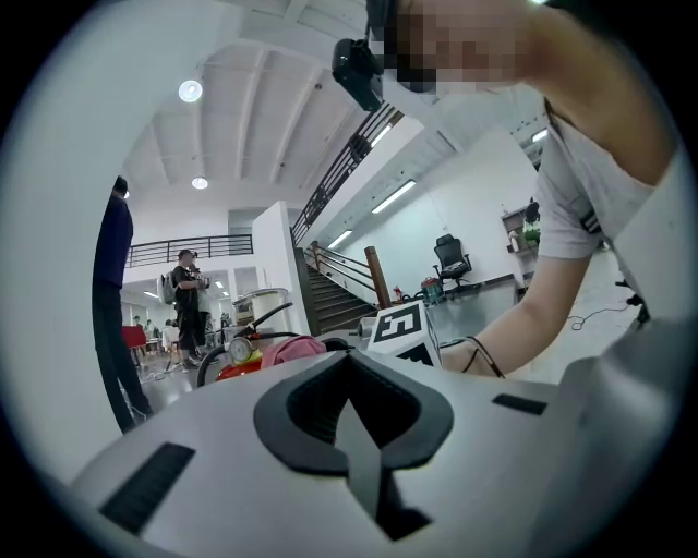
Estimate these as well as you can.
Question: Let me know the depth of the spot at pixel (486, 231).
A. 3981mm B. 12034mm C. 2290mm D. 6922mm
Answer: C

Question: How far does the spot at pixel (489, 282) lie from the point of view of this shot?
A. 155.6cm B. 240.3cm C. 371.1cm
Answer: B

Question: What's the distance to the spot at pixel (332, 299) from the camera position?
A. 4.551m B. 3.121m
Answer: B

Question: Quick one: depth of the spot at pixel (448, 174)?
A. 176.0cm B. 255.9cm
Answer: B

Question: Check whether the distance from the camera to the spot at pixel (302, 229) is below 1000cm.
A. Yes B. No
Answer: A

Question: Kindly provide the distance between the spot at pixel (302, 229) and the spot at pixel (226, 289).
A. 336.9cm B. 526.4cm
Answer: A

